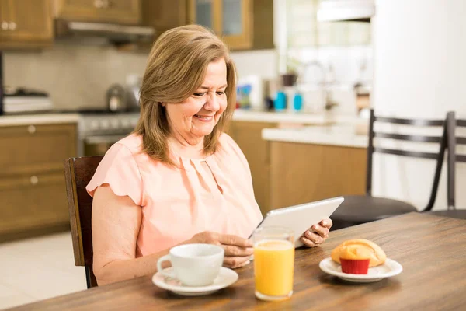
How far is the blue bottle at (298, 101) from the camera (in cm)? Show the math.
Edge pixels: (298, 92), (297, 111)
Real size ≈ 15.8 cm
Apparent size = √((298 - 297)² + (111 - 92)²) = 19 px
Focal length ≈ 600 px
Depth = focal length × real size / apparent size = 600 × 15.8 / 19 = 498.9 cm
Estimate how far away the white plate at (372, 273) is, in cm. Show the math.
Edge pixels: (319, 269), (403, 270)
Real size ≈ 16.0 cm
Apparent size = √((403 - 319)² + (270 - 269)²) = 84 px
Depth = focal length × real size / apparent size = 600 × 16.0 / 84 = 114.3 cm
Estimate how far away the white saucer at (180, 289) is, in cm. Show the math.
Edge pixels: (153, 283), (238, 277)
Real size ≈ 15.1 cm
Apparent size = √((238 - 153)² + (283 - 277)²) = 85 px
Depth = focal length × real size / apparent size = 600 × 15.1 / 85 = 106.6 cm
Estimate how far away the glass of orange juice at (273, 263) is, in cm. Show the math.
Edge pixels: (272, 226), (276, 300)
Real size ≈ 12.4 cm
Apparent size = √((276 - 272)² + (300 - 226)²) = 74 px
Depth = focal length × real size / apparent size = 600 × 12.4 / 74 = 100.5 cm
